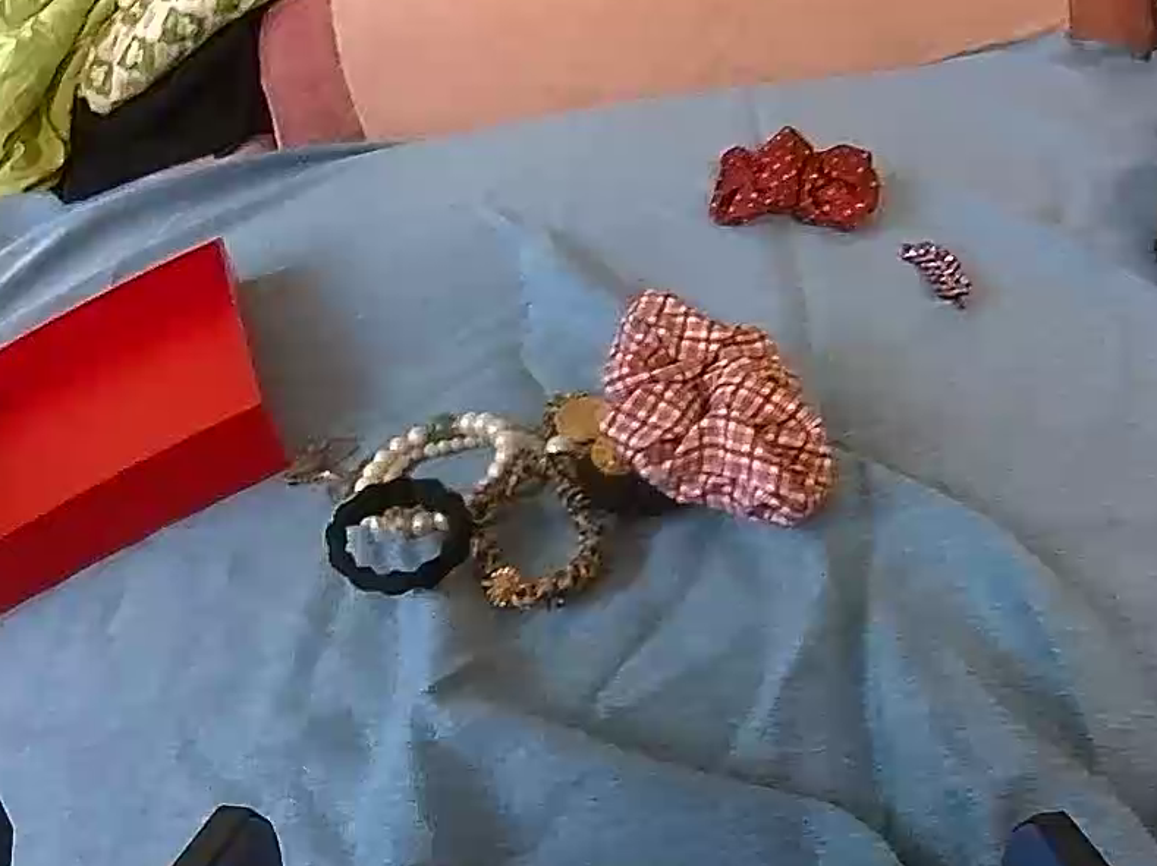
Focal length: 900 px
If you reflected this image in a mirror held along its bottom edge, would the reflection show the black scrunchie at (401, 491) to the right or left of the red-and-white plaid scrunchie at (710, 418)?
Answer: Left
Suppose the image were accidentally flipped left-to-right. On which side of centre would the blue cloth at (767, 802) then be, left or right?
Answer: Left
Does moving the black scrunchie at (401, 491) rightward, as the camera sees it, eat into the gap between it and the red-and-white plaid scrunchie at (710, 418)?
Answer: Yes
